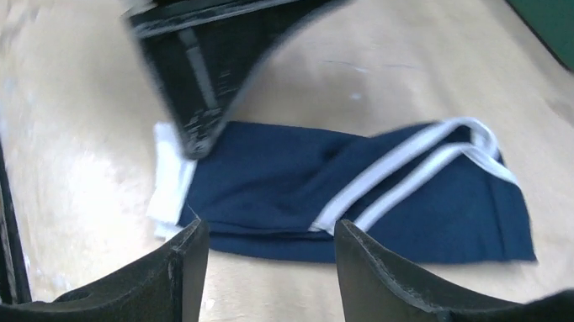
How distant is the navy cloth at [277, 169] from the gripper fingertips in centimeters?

8.1 cm

